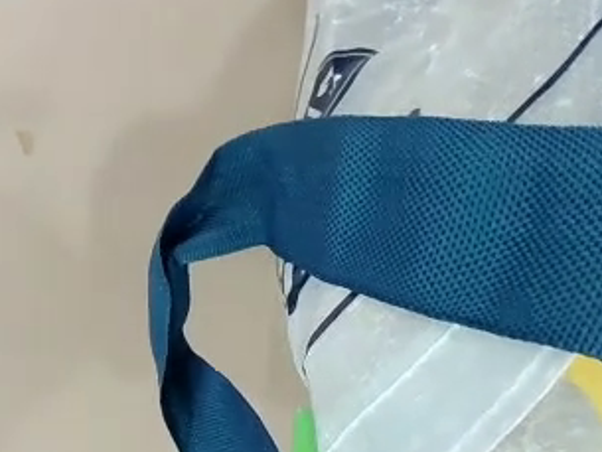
In this picture, how far from the camera is the spot at pixel 360,273? Answer in a sentence. I'd estimate 128 millimetres.
Please estimate how far the spot at pixel 95,95 lies from the spot at pixel 68,395. Tell me briefly. Roughly 134 millimetres in a straight line.
Based on this photo, what's the distance between the spot at pixel 145,38 and the spot at pixel 137,111? Tell me briefly. approx 32 millimetres
In this picture, how far from the camera is the spot at pixel 145,38? Tell me briefly. Somewhere near 298 millimetres.
What's the distance between the spot at pixel 419,265 and the spot at pixel 66,427? Tell me briefly. Around 245 millimetres, point to point.
